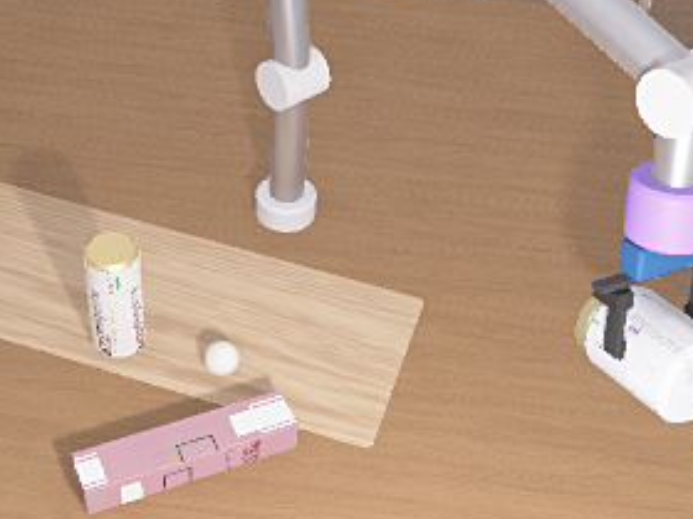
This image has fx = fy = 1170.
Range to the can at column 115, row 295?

Roughly 111.1 cm.

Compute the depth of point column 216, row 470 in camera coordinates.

Roughly 109.0 cm.

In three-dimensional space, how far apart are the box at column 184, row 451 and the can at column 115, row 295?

Roughly 16.6 cm.

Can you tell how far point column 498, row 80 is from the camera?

Roughly 157.4 cm.

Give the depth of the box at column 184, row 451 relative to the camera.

Roughly 106.5 cm.

